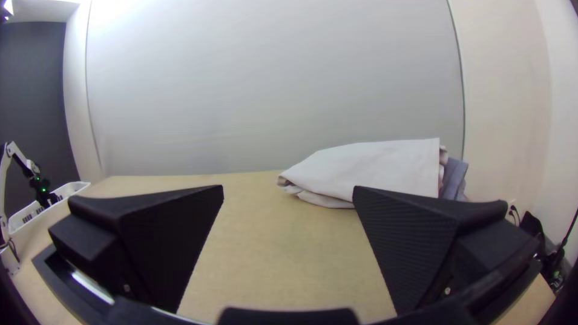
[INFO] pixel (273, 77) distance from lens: 61.6 cm
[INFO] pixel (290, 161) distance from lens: 70.1 cm
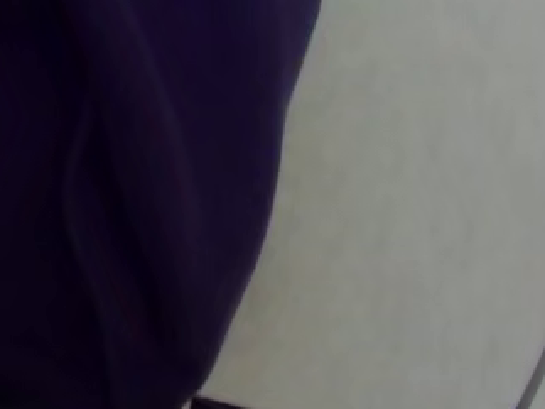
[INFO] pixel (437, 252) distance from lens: 18.6 cm
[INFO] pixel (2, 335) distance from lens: 9.5 cm
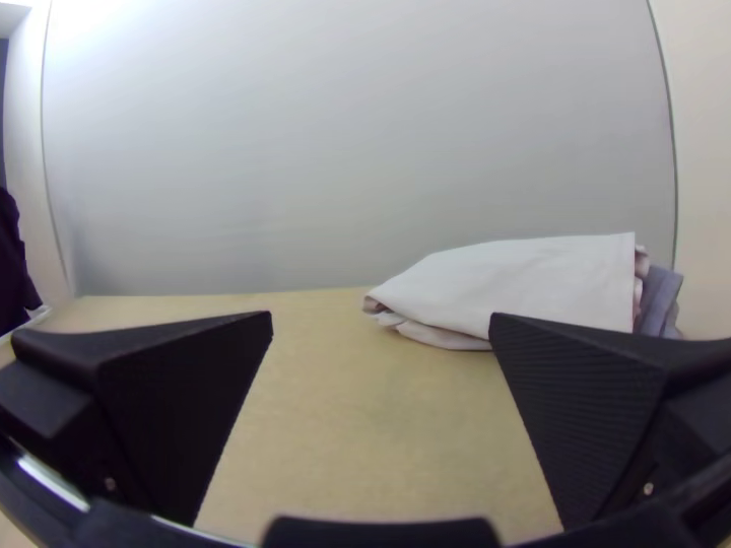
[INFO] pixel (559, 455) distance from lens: 6.7 cm
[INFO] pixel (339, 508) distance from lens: 19.4 cm
